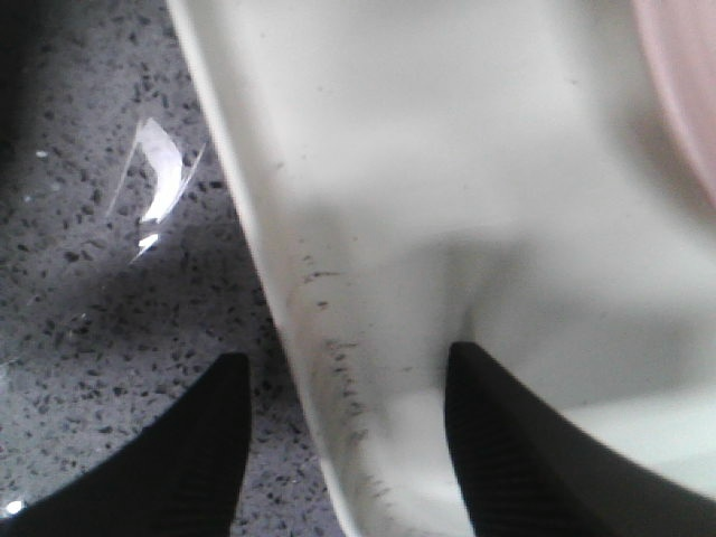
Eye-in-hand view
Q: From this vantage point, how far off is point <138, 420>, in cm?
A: Around 13.6 cm
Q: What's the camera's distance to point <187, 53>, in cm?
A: Around 11.7 cm
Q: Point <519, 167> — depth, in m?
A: Around 0.118 m
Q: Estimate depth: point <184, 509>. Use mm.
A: Around 75 mm
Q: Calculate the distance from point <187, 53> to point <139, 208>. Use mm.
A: Around 36 mm
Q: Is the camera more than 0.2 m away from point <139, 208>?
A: No
